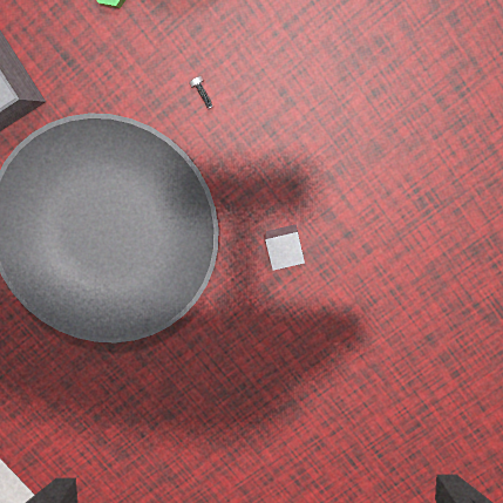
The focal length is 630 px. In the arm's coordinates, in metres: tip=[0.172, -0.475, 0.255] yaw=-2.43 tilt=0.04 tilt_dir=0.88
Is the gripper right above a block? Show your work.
Block: at (284, 246)
Spot straight below the gripper: (270, 252)
Error right in the image ≈ 0.008 m
Error up in the image ≈ 0.003 m
Image right, in the arm's axes = (cos(yaw), sin(yaw)) = (cos(-2.43), sin(-2.43)) = (-0.757, -0.653)
Image up, in the arm's axes = (-sin(yaw), cos(yaw)) = (0.653, -0.757)
Move = error right × image right + error up × image up = 0.008 × (-0.757, -0.653) + 0.003 × (0.653, -0.757) = (-0.004, -0.007) m
New position = tip + move = (0.172, -0.475) + (-0.004, -0.007) = (0.168, -0.482) m
Distance to move = √((-0.004)² + (-0.007)²) = 0.008 m
Lined up (within 0.02 m)? 0.008 < 0.02, so yes
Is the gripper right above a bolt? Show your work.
Bolt: at (201, 90)
Spot straight below the gripper: (270, 252)
Error right in the image ≈ -0.044 m
Error up in the image ≈ 0.099 m
Image right, in the arm's axes = (cos(yaw), sin(yaw)) = (cos(-2.43), sin(-2.43)) = (-0.757, -0.653)
Image up, in the arm's axes = (-sin(yaw), cos(yaw)) = (0.653, -0.757)
Move = error right × image right + error up × image up = -0.044 × (-0.757, -0.653) + 0.099 × (0.653, -0.757) = (0.098, -0.046) m
New position = tip + move = (0.172, -0.475) + (0.098, -0.046) = (0.270, -0.521) m
Distance to move = √(0.098² + (-0.046)²) = 0.108 m
Lined up (within 0.02 m)? 0.108 ≥ 0.02, so no
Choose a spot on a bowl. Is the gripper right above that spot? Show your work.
Bowl: at (103, 228)
Spot straight below the gripper: (270, 252)
Error right in the image ≈ -0.112 m
Error up in the image ≈ 0.011 m
Image right, in the arm's axes = (cos(yaw), sin(yaw)) = (cos(-2.43), sin(-2.43)) = (-0.757, -0.653)
Image up, in the arm's axes = (-sin(yaw), cos(yaw)) = (0.653, -0.757)
Move = error right × image right + error up × image up = -0.112 × (-0.757, -0.653) + 0.011 × (0.653, -0.757) = (0.092, 0.065) m
New position = tip + move = (0.172, -0.475) + (0.092, 0.065) = (0.264, -0.410) m
Distance to move = √(0.092² + 0.065²) = 0.113 m
Lined up (within 0.02 m)? 0.113 ≥ 0.02, so no
